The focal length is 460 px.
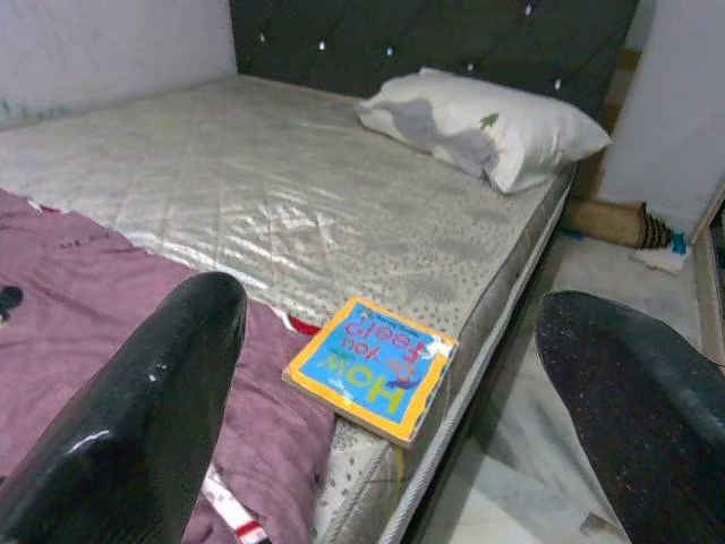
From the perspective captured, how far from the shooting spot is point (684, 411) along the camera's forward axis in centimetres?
6.0

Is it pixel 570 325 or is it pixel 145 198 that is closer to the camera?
pixel 570 325

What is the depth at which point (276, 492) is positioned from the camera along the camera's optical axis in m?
0.382

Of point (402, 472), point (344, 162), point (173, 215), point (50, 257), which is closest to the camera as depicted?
point (402, 472)

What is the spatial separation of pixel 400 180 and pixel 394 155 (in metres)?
0.170

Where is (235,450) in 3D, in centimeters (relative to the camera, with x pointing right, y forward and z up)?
(-11.5, 40.4, -15.8)

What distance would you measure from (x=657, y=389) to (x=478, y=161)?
3.759 feet

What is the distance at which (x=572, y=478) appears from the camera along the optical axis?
3.043 feet

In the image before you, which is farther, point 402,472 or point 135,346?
point 402,472

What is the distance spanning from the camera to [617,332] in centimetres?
7.6

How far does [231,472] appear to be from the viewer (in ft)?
1.270

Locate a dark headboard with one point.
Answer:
[431,47]

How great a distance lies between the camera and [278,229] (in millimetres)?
881

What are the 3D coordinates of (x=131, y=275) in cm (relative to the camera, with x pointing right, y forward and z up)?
(-35.5, 69.9, -0.7)

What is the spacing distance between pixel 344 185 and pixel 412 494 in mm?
707

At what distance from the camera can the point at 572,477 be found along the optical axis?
930 mm

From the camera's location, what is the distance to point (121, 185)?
3.325 ft
